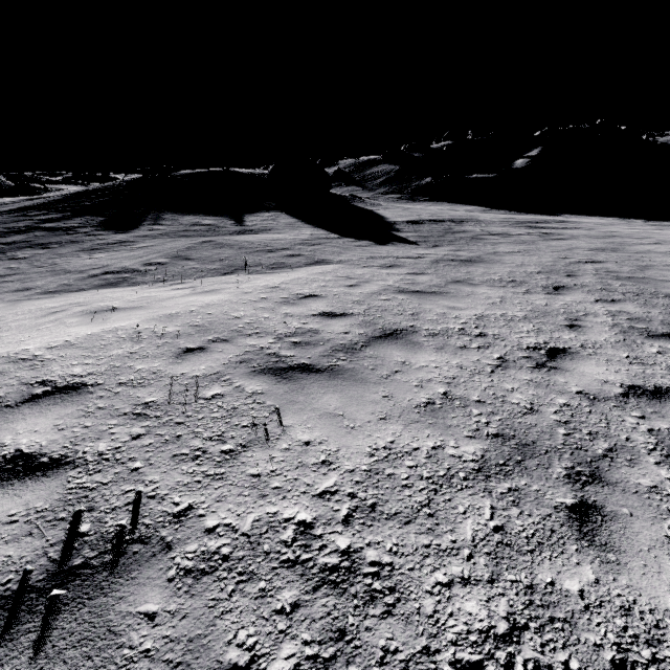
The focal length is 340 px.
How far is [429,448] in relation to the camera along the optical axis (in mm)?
2832

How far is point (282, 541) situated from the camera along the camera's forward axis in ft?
6.52

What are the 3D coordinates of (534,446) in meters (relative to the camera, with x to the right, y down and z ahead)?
(1.73, 0.97, 2.91)

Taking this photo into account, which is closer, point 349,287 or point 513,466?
point 513,466

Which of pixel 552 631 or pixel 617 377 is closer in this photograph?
pixel 552 631

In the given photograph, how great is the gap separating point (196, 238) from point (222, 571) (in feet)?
48.3

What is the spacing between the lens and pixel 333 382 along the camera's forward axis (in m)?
3.72

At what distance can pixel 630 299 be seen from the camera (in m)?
7.02

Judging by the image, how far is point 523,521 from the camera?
222 cm

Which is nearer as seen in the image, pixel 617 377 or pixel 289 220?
pixel 617 377

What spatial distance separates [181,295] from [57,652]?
6032 mm

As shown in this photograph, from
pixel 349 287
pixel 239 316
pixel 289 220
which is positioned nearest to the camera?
pixel 239 316

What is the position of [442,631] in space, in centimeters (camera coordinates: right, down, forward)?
(52, 143, 162)

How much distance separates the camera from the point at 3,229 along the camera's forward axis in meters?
17.3

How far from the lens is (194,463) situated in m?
2.52

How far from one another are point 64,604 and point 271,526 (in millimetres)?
1032

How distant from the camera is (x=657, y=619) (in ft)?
5.68

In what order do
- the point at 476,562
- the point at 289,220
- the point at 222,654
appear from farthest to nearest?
1. the point at 289,220
2. the point at 476,562
3. the point at 222,654

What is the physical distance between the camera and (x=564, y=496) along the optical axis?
96.2 inches

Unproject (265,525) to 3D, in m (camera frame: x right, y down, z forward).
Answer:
(-0.43, 1.18, 2.08)

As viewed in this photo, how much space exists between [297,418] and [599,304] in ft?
22.5

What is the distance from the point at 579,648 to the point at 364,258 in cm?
999

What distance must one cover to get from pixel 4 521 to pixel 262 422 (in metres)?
1.70
